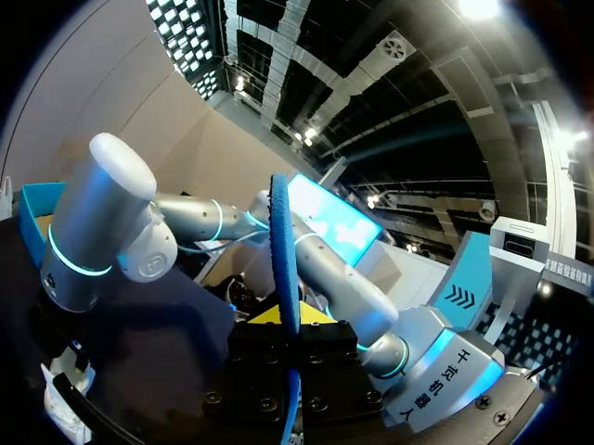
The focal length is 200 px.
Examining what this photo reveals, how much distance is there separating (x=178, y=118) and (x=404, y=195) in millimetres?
8067

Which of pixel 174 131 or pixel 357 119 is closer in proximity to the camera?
pixel 174 131

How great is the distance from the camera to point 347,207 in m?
1.779

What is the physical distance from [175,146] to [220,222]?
7.980 feet

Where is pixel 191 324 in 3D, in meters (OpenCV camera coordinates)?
(-0.408, 0.386, 0.625)

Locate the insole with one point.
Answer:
(284,250)

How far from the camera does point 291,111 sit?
744.9 cm

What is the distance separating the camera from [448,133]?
3339 mm

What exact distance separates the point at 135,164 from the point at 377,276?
2.842 metres

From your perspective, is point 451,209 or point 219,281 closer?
point 219,281

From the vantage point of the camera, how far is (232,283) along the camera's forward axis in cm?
161.8

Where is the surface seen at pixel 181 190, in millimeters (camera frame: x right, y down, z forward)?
(-1428, -459, 2142)

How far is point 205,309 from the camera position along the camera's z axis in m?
0.793

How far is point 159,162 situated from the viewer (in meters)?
2.013

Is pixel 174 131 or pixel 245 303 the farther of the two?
pixel 174 131

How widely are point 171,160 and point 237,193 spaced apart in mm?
1050

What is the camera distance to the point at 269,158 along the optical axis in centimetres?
224.2

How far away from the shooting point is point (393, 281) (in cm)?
268.7
